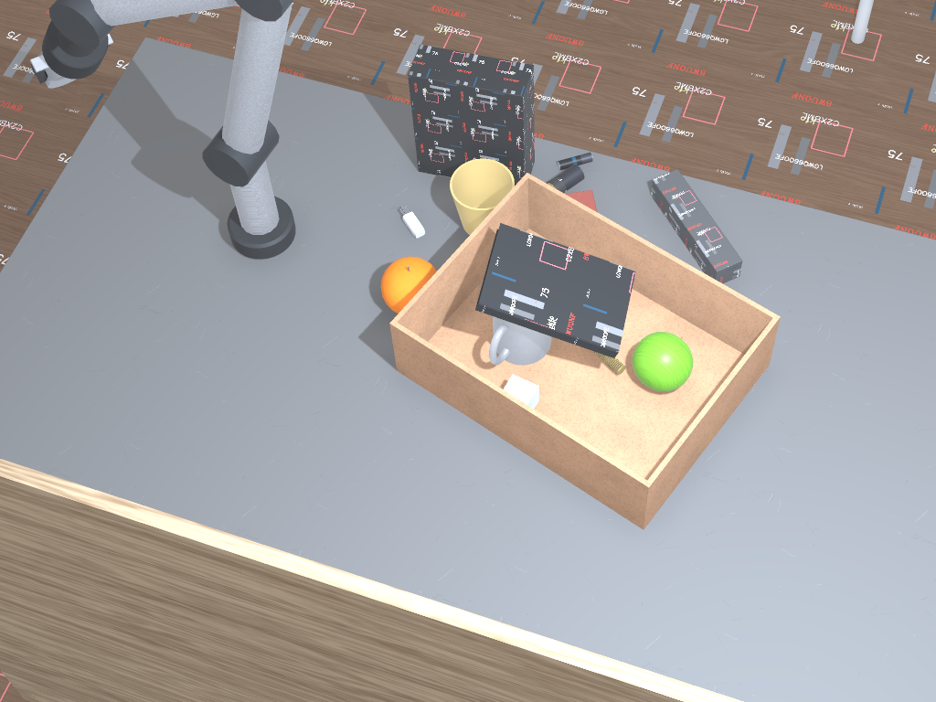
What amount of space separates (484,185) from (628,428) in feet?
1.383

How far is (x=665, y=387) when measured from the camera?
205.8 cm

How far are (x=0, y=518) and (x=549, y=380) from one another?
0.724 metres

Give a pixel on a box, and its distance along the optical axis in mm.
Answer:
(696, 227), 2193 mm

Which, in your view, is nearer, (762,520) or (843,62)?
(762,520)

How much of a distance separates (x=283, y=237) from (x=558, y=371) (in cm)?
43.5

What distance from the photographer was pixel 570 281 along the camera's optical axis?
80.85 inches

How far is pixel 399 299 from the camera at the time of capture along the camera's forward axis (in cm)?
213.0

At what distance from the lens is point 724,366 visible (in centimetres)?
211.7

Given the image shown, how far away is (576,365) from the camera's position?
2.128 metres

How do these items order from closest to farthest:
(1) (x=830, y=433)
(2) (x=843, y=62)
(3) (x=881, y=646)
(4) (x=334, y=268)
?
(3) (x=881, y=646) < (1) (x=830, y=433) < (4) (x=334, y=268) < (2) (x=843, y=62)

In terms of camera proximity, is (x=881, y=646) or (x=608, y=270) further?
(x=608, y=270)

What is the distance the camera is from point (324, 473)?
206.1cm

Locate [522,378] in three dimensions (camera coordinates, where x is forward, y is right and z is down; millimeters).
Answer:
(2075, 71, 37)

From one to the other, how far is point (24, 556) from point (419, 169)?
77.8 cm

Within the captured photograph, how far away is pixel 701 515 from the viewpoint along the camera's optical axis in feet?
6.586

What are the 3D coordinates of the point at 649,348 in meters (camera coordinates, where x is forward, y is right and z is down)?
(2.049, 0.235, -0.003)

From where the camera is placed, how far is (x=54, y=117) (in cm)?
344.7
